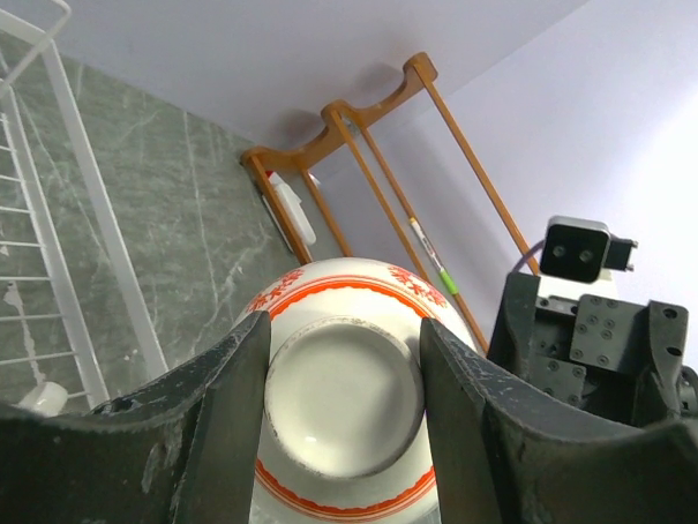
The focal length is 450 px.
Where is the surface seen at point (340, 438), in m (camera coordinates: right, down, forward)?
(-0.002, 0.052, 0.133)

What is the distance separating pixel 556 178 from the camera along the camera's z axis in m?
0.763

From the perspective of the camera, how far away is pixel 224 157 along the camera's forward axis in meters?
0.663

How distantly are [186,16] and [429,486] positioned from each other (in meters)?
0.536

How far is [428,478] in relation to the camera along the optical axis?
0.146 m

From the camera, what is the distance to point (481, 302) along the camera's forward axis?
2.638 ft

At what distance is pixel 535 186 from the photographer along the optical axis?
0.776m

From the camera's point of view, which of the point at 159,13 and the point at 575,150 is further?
the point at 575,150

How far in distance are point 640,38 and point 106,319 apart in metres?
0.861

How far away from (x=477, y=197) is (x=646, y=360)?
0.594 meters

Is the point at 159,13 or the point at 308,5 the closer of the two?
the point at 159,13

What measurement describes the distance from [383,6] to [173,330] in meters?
0.489

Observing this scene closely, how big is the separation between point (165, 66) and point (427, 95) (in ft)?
1.500

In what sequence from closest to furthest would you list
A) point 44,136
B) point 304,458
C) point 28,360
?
point 304,458
point 28,360
point 44,136

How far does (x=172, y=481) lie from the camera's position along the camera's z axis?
61mm

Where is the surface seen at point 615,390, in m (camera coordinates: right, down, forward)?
(0.167, 0.080, 0.278)

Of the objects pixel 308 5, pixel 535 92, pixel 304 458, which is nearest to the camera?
pixel 304 458

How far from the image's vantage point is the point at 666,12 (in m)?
0.711

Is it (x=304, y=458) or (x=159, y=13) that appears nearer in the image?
(x=304, y=458)

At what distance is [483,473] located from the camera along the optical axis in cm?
6.9

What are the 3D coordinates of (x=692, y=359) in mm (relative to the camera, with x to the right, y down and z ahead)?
(521, 148, 672)

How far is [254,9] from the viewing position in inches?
20.75

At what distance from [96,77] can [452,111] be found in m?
0.590
